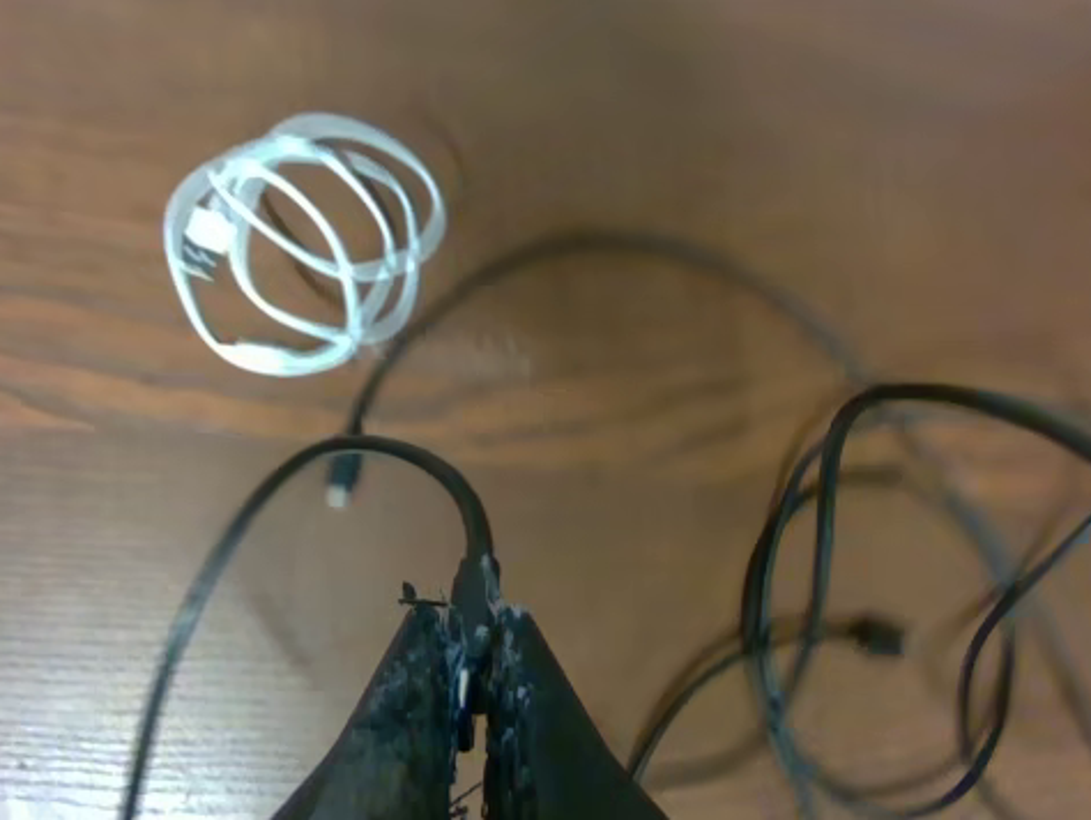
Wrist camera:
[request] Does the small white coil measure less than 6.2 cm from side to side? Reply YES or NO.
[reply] NO
